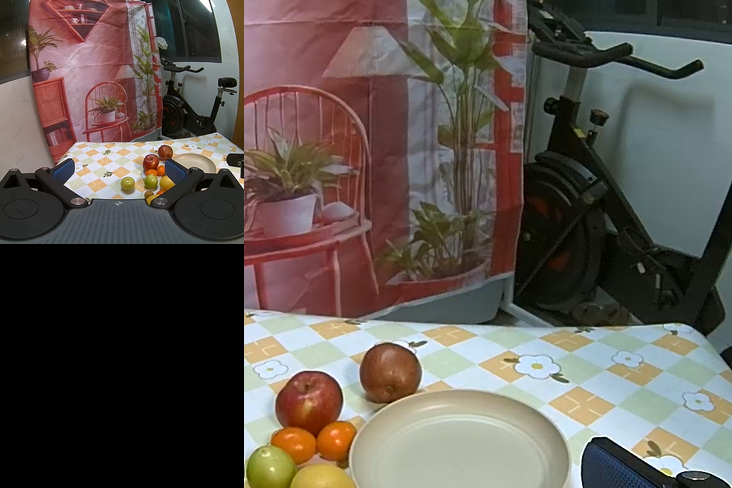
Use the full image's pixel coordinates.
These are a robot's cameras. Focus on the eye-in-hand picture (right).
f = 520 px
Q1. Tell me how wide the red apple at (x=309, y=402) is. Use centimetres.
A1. 6.3 centimetres.

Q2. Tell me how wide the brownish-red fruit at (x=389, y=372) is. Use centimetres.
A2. 6.4 centimetres.

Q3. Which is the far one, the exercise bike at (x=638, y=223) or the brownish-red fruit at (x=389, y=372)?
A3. The exercise bike.

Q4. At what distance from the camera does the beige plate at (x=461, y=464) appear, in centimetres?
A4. 46.5 centimetres.

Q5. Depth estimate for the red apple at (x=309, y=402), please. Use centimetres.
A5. 47.8 centimetres.

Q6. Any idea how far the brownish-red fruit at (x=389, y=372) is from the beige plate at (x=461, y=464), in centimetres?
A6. 12.4 centimetres.

